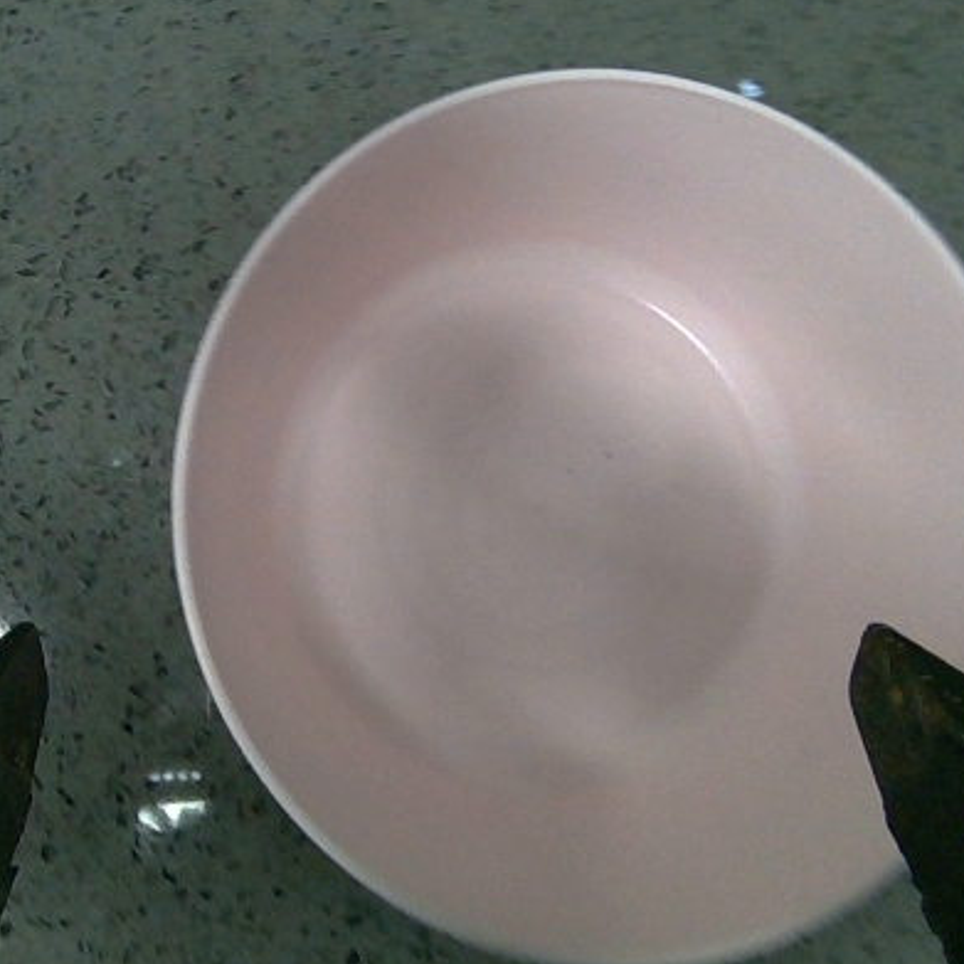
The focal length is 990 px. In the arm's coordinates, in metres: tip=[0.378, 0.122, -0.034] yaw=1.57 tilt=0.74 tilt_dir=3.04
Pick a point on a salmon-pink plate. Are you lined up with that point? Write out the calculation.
Salmon-pink plate: pixel (600, 400)
Going straight down, the gripper lands at: (361, 646)
Gap right in the image ≈ 0.042 m
Gap up in the image ≈ 0.043 m
Image right, in the arm's axes = (cos(yaw), sin(yaw)) = (cos(1.57), sin(1.57)) = (0.001, 1.000)
Image up, in the arm's axes = (-sin(yaw), cos(yaw)) = (-1.000, 0.001)
Move = gap right × image right + gap up × image up = 0.042 × (0.001, 1.000) + 0.043 × (-1.000, 0.001) = (-0.043, 0.042) m
Target = tip + move = (0.378, 0.122) + (-0.043, 0.042) = (0.335, 0.164) m
Distance to move = √((-0.043)² + 0.042²) = 0.060 m
Lined up (within 0.02 m)? 0.060 ≥ 0.02, so no
